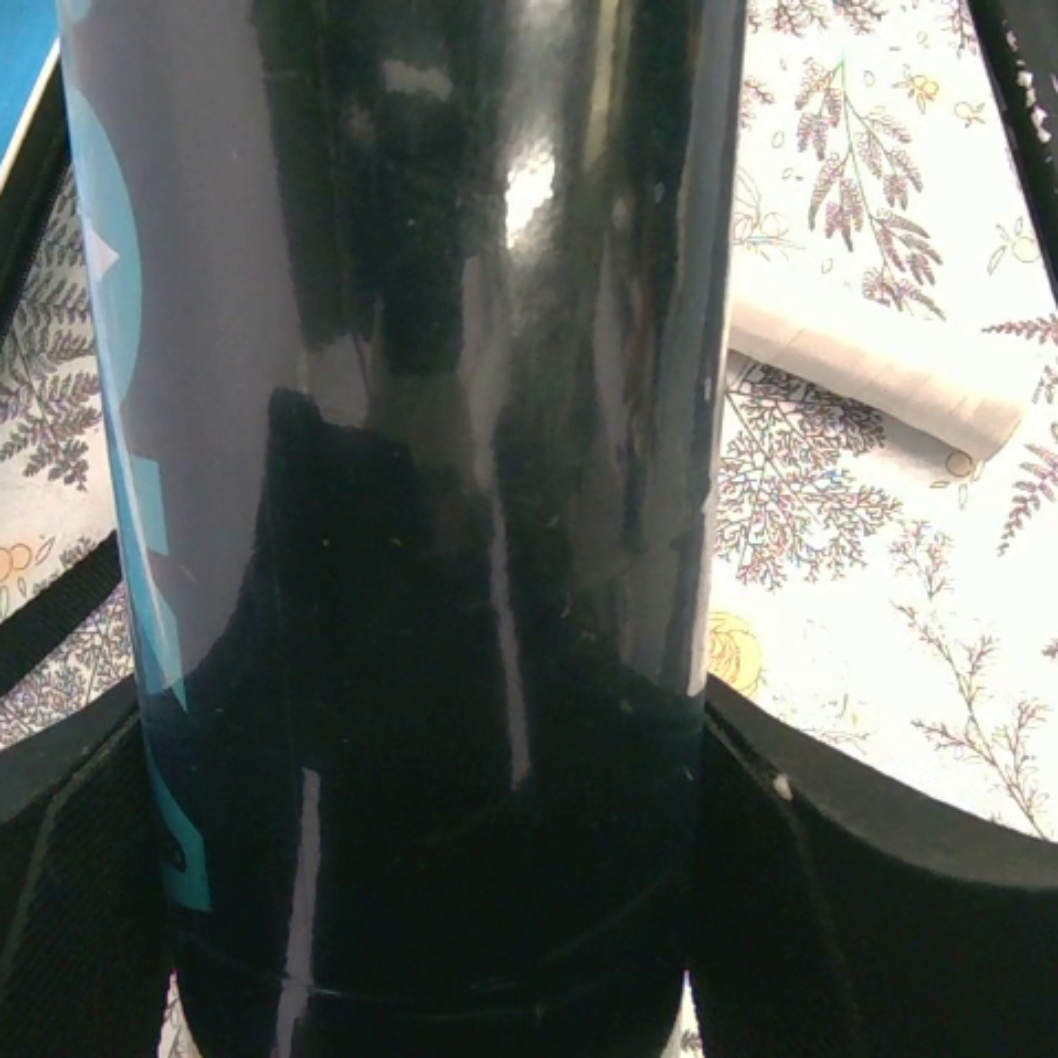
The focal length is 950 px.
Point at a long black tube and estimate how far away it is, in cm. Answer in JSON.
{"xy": [407, 186], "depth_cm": 7.2}
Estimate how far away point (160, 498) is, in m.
0.09
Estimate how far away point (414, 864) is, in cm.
8.9
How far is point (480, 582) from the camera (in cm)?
8.2
